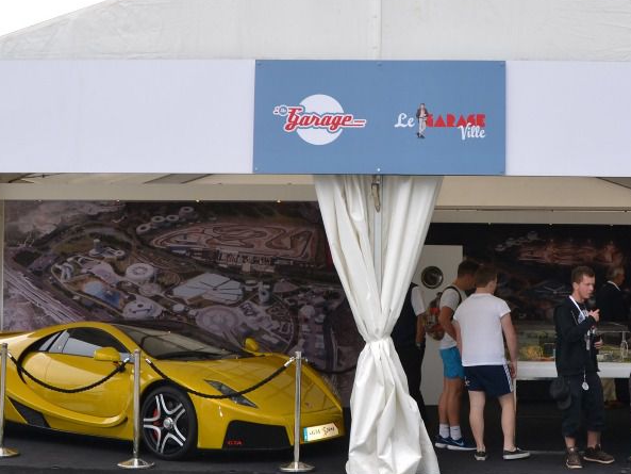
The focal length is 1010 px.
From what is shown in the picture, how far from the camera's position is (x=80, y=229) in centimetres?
1233

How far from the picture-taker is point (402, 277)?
7.87 m

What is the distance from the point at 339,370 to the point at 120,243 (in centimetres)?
301

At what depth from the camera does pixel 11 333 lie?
34.4 ft

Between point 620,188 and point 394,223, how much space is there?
5772mm

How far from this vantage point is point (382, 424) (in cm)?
764

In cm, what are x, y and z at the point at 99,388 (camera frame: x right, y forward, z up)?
(-187, 901, -132)

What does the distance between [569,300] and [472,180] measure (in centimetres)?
453

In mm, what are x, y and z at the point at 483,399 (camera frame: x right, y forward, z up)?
(1450, 8608, -1405)

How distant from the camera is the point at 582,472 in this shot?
25.9 feet

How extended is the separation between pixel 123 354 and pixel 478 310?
312cm

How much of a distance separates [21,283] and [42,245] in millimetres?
514

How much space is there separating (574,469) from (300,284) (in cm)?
468

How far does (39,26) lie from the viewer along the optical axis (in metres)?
8.81

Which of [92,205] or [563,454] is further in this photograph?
[92,205]

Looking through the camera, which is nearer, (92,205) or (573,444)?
(573,444)

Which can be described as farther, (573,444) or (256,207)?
(256,207)

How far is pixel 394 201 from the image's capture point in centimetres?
794

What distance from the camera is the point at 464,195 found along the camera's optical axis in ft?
41.3

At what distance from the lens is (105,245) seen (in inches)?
485

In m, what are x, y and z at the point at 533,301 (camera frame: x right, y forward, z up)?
(2.98, 13.58, -0.89)
